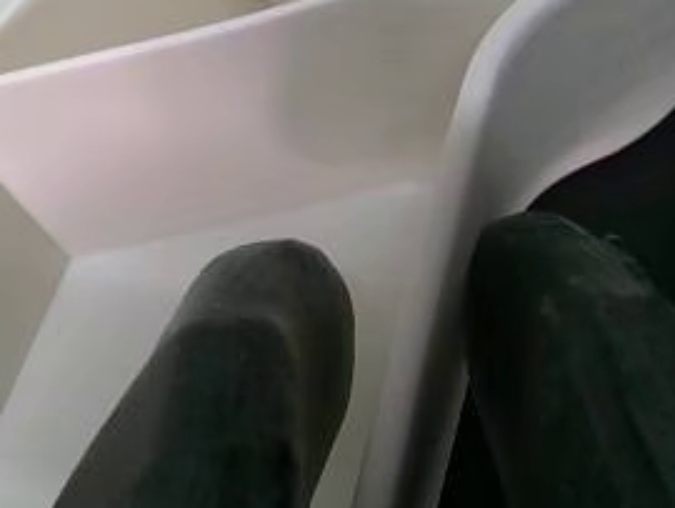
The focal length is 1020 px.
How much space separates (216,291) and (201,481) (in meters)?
0.021

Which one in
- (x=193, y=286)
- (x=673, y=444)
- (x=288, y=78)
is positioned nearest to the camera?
(x=673, y=444)

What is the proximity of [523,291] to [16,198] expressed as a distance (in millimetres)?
73

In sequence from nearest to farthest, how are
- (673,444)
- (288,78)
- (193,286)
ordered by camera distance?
(673,444) → (193,286) → (288,78)

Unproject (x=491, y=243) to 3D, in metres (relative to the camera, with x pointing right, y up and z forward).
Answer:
(0.013, 0.001, 0.090)

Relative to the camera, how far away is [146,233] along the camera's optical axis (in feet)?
0.445

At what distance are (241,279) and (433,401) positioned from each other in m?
0.021

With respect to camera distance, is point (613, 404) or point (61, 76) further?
point (61, 76)

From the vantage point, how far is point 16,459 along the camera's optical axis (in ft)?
0.422

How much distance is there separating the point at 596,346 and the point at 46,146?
7.6 cm

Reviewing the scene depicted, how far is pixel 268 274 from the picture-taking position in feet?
0.274

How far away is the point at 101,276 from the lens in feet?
0.447

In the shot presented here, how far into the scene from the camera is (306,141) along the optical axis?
4.89 inches

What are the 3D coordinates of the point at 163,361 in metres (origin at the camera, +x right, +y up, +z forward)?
(-0.013, -0.008, 0.073)

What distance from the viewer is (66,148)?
0.122 meters

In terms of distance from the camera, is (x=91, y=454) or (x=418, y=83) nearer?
(x=91, y=454)

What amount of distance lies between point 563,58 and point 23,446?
0.266 ft

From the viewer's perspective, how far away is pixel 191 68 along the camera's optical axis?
0.114 metres

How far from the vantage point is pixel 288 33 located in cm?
11.0

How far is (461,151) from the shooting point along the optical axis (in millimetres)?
90

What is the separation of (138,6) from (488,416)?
7.0cm

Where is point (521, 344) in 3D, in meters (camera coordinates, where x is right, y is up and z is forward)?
(0.014, -0.007, 0.079)

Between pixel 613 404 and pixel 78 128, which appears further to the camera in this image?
pixel 78 128
